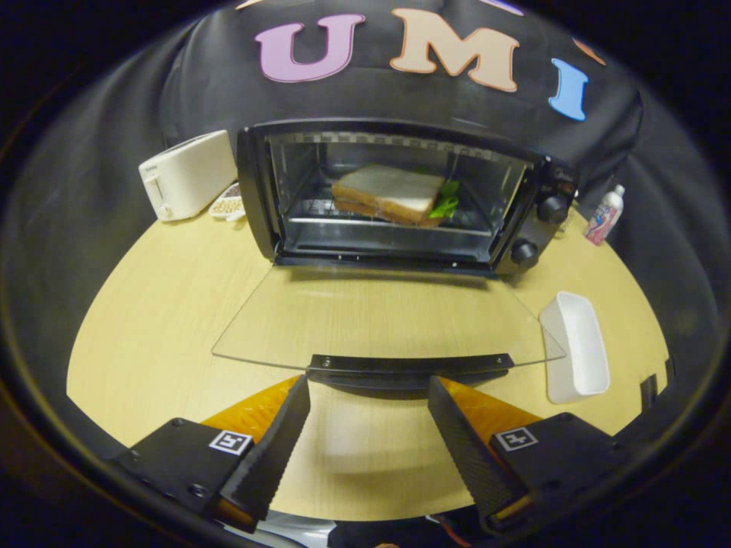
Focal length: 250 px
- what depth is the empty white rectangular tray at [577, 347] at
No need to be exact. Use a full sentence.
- The distance from the camera to the empty white rectangular tray at [577, 347] is 9in.
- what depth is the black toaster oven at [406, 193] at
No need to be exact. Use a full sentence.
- The distance from the camera to the black toaster oven at [406, 193] is 10in.
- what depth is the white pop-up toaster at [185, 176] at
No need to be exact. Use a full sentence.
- The distance from the camera to the white pop-up toaster at [185, 176] is 13in.
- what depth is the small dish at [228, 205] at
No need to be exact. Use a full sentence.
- The distance from the camera to the small dish at [228, 205] is 15in.
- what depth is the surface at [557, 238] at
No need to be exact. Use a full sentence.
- The distance from the camera to the surface at [557, 238] is 17in.
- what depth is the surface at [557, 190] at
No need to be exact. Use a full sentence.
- The distance from the camera to the surface at [557, 190] is 7in.
